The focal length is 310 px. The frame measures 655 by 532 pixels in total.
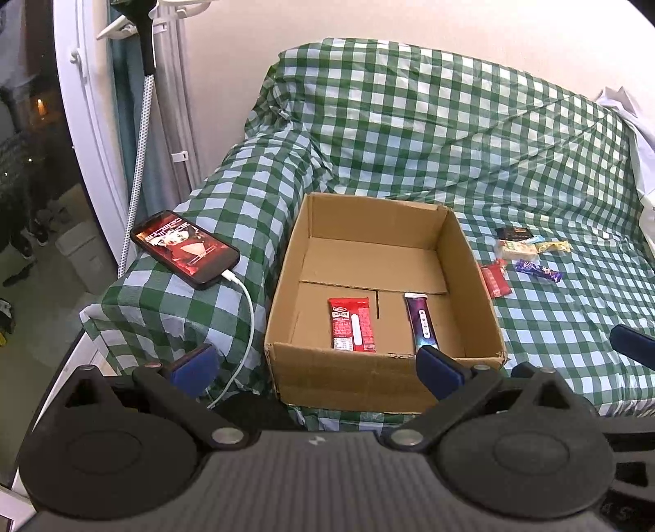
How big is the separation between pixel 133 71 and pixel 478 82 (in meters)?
0.94

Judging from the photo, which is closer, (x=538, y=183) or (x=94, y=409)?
(x=94, y=409)

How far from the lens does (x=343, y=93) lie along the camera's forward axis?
2.288ft

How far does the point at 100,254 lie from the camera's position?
1.02m

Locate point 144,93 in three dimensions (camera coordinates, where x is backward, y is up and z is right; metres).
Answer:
(-0.571, 0.450, -0.435)

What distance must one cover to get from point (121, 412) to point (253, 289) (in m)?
0.33

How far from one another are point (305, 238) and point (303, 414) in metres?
0.31

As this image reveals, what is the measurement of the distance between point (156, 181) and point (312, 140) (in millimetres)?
482

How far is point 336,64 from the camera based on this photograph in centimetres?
66.2

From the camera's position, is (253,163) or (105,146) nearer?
(253,163)

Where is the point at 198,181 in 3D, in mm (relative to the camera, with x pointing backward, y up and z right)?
(-1051, 348, -454)

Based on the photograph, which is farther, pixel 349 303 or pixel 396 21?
pixel 396 21

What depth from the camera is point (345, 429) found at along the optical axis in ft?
1.24

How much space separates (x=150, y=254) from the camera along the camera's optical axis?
342 mm

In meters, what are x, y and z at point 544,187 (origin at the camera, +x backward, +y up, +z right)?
(-0.702, 0.257, 0.677)

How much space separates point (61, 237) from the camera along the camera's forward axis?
0.94 m

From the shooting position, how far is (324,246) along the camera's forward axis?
1.930ft

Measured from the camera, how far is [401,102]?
68.9cm

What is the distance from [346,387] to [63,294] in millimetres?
1186

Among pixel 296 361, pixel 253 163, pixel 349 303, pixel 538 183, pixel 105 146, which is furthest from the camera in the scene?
pixel 105 146

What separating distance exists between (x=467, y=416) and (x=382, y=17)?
98.8 cm

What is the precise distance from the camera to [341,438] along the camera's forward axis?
0.191ft

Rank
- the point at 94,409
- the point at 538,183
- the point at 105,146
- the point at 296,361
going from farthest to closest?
the point at 105,146, the point at 538,183, the point at 296,361, the point at 94,409
